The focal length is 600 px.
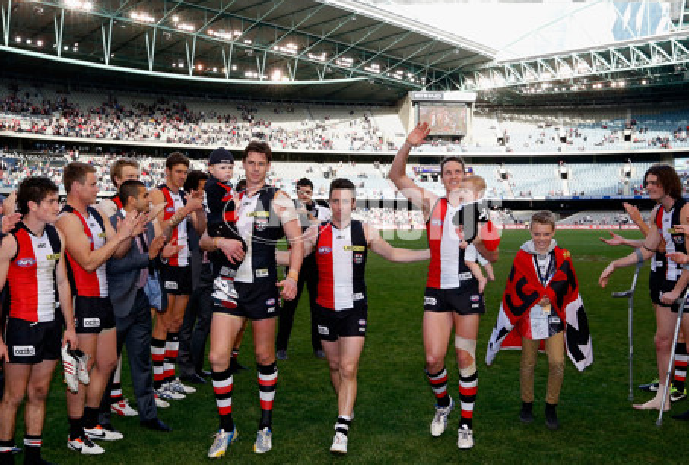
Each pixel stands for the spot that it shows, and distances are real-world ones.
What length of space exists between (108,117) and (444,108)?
30.3 meters

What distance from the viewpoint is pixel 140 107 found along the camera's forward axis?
165ft

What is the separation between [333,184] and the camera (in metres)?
6.13

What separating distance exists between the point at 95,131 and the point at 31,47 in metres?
7.02

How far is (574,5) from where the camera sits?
74.6 metres

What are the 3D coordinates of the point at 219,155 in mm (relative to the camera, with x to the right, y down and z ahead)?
(-1349, -835, 6533)

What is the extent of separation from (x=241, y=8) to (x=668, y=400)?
36.9m

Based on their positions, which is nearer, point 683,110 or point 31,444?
point 31,444

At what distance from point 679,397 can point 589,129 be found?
58732 mm

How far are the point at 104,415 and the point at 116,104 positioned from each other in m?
47.4

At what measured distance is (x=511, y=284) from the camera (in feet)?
21.9

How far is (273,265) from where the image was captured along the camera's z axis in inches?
240

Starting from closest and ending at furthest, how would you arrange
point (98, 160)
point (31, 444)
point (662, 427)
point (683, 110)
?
point (31, 444), point (662, 427), point (98, 160), point (683, 110)

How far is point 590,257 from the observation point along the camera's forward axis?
25750 mm

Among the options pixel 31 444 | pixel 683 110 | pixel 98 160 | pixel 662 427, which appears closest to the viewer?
pixel 31 444

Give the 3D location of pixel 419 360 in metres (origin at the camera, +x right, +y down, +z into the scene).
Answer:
(1.17, 2.00, 9.40)

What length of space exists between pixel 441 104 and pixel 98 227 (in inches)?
2141

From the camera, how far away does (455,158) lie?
614cm

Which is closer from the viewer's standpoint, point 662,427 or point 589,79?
point 662,427

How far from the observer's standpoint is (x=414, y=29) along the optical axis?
44.8 metres

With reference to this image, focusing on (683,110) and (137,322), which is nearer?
(137,322)

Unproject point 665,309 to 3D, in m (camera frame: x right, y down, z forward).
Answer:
(3.75, 0.90, 6.90)

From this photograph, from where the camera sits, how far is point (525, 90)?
5714 cm
